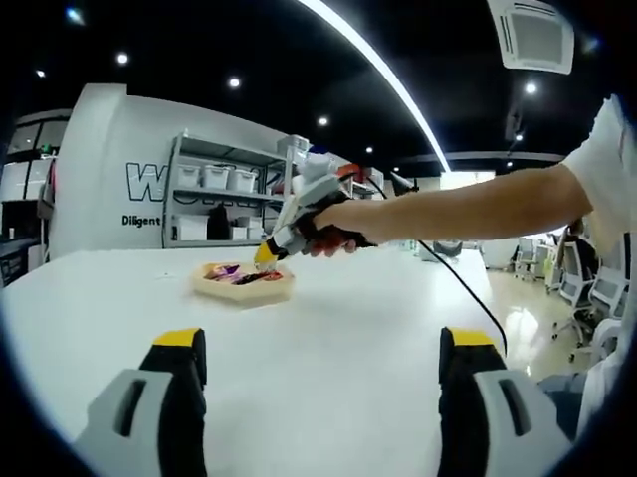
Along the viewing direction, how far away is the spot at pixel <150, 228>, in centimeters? 184.8 centimeters.
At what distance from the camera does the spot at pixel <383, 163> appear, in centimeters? 517.8 centimeters.
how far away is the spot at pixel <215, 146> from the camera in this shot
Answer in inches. 79.3 inches.
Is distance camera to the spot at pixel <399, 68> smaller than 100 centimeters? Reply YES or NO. NO.
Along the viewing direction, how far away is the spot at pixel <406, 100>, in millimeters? 2110 millimeters.
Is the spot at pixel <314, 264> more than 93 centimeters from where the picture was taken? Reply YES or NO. NO.
